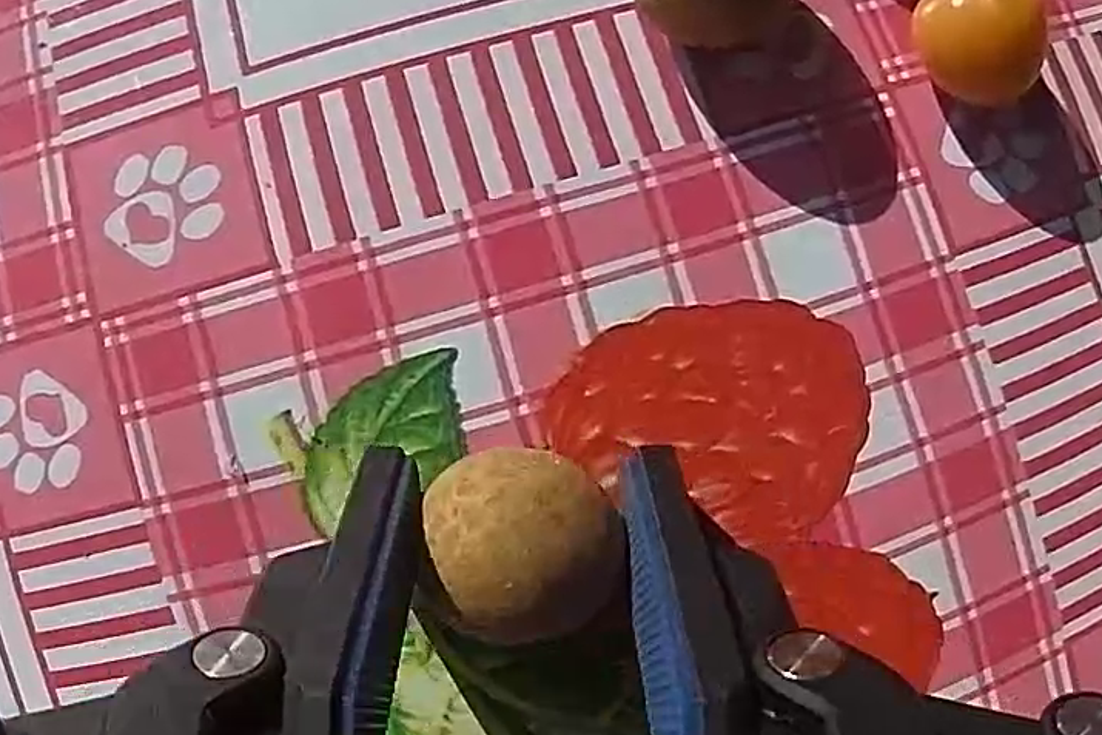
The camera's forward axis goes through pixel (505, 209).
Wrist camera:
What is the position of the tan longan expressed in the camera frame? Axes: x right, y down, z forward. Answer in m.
(0.000, 0.036, 0.105)
